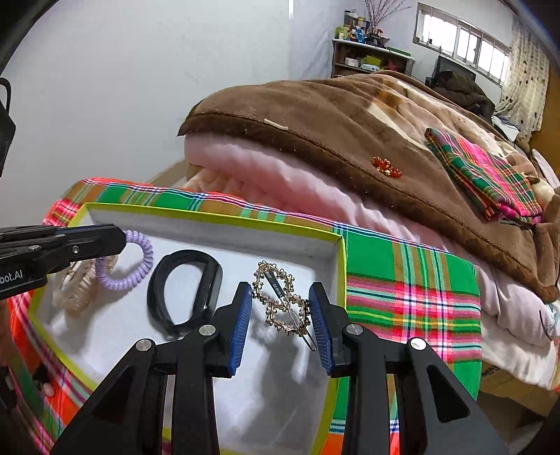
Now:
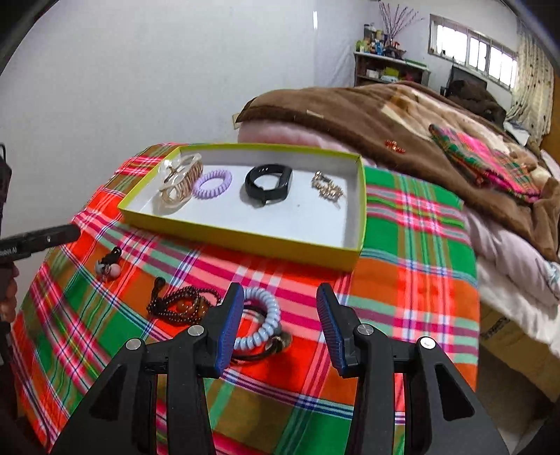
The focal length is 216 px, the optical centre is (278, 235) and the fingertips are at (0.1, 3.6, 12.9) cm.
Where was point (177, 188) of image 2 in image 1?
[75, 296]
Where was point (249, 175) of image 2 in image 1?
[158, 275]
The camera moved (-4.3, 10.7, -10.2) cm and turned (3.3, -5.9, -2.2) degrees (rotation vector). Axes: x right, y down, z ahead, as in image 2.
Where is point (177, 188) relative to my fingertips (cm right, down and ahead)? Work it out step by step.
Same point in image 1: (75, 296)
Lens distortion: too large to triangulate
Depth by eye ≈ 23.1 cm
Right of the camera ≈ -11.9 cm
Down from the camera ≈ -5.5 cm
Offset = (right, down, depth) − fingertips = (-11.9, -5.5, 23.1) − (0.1, 3.6, 12.9) = (-12.0, -9.1, 10.2) cm
Would the fingertips close on that exact spot? no
